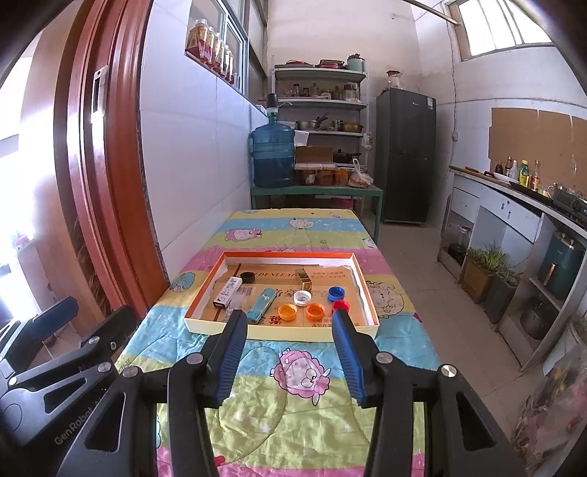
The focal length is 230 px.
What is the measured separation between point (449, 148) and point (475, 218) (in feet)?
4.074

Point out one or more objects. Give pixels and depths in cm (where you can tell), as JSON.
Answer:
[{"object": "blue water jug", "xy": [273, 156]}, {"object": "white cap", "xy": [302, 297], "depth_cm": 40.1}, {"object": "gold block", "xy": [303, 275], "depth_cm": 43.5}, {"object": "blue cap", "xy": [336, 292], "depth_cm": 40.9}, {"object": "shallow cardboard tray", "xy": [283, 332], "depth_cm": 30.8}, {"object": "teal packet", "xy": [261, 300], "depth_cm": 38.2}]

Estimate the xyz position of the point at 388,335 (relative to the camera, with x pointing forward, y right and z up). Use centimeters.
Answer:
(31.9, 15.6, -12.5)

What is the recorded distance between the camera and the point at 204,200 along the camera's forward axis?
0.649 meters

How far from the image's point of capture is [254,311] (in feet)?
1.181

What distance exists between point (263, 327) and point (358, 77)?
2.639m

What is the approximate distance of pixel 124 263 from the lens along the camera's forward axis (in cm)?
33.5

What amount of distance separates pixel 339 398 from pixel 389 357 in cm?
20.7

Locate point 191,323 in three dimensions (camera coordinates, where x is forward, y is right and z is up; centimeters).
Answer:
(31.5, -15.4, -10.3)

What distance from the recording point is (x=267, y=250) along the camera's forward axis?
585 millimetres

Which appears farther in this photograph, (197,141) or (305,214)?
(305,214)

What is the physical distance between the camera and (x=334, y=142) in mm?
2286

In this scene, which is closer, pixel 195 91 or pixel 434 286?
pixel 195 91

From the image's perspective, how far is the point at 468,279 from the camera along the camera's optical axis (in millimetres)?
1122

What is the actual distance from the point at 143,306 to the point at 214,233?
378mm

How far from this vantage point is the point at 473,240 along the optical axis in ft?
3.619

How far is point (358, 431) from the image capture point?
0.189m

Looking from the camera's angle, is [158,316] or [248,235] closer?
[158,316]
